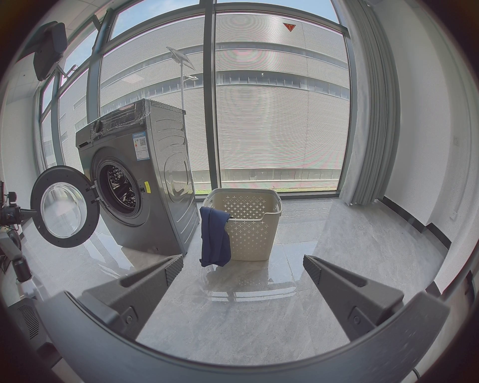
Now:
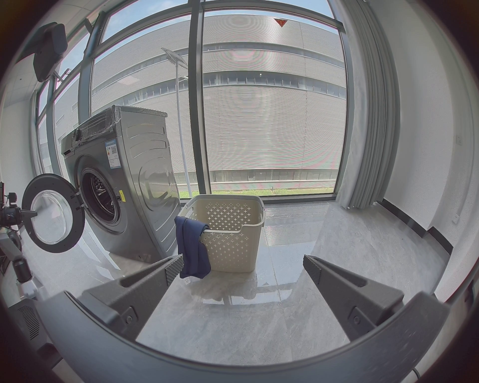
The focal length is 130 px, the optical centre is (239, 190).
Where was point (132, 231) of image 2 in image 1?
[152, 222]
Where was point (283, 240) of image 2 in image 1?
[293, 232]
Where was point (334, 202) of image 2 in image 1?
[337, 198]
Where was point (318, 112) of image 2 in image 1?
[323, 113]
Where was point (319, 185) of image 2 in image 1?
[320, 184]
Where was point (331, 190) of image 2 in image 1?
[335, 188]
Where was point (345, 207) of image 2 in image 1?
[348, 204]
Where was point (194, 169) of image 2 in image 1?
[206, 166]
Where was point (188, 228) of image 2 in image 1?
[215, 217]
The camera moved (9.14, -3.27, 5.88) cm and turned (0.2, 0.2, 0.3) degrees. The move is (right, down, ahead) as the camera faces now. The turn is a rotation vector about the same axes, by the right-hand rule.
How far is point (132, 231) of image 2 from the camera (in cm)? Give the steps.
In image 1: (152, 222)
Lens distortion: too large to triangulate
Depth by eye ≈ 50.9 cm
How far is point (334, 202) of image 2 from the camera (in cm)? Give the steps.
In image 1: (337, 198)
Lens distortion: too large to triangulate
Depth by eye ≈ 125.7 cm
